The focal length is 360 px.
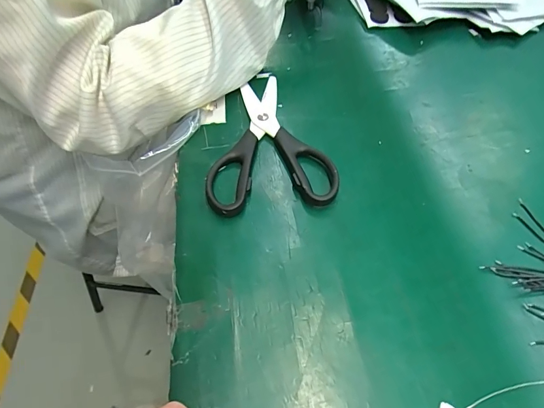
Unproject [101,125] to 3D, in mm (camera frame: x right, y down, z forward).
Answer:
(-165, -75, 352)

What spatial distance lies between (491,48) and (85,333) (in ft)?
4.526

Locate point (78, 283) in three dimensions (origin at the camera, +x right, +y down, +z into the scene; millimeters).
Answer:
(-653, 268, 1229)

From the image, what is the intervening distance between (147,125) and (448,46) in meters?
0.368

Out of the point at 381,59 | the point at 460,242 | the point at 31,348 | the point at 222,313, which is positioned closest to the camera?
the point at 222,313

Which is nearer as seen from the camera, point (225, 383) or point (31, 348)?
point (225, 383)

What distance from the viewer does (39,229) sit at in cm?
58.1

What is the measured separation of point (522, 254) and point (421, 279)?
0.082m

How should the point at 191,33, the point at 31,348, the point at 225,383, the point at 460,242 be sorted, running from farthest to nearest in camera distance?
the point at 31,348, the point at 191,33, the point at 460,242, the point at 225,383

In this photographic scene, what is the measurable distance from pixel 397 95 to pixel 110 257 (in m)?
0.549

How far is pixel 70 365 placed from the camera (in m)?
1.254

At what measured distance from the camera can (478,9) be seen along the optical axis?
1.487ft

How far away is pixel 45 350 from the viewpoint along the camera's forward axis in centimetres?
123.2

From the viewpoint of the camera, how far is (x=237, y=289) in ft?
0.856

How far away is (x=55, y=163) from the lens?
1.708 feet

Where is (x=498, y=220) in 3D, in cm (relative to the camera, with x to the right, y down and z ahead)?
(18.2, 1.3, 29.4)

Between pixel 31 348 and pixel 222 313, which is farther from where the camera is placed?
pixel 31 348

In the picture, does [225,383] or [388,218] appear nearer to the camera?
[225,383]

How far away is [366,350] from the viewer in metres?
0.237

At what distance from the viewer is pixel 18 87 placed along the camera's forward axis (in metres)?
0.321

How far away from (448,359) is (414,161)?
0.175 metres

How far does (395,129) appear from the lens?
36.1cm

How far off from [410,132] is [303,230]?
157mm
